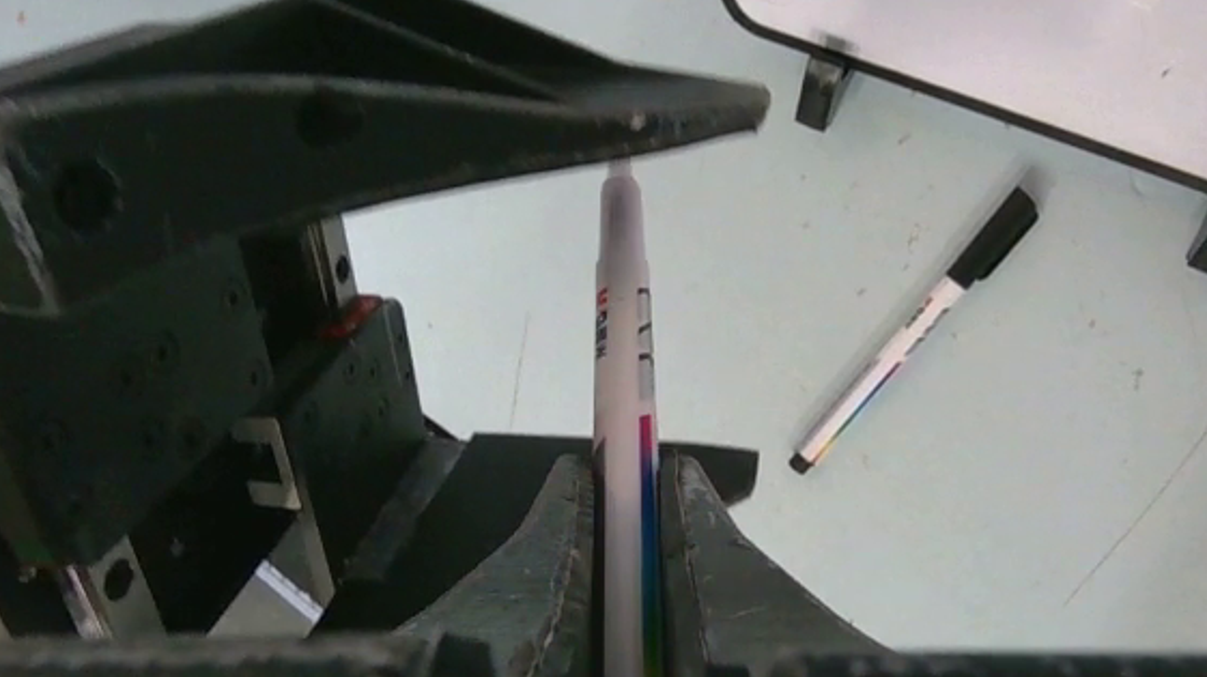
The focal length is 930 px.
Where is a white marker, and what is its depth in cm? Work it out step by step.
Position in the image: (1014, 218)
Edge pixels: (797, 471), (1029, 200)
Size in the image = sqrt((1029 - 797)^2 + (471 - 200)^2) = 357 px
Real size: about 14.0 cm
Depth = focal length * real size / size in the image = 930 * 14.0 / 357 = 36.5 cm
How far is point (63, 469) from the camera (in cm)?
12.0
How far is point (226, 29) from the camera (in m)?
0.13
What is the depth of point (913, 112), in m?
0.37
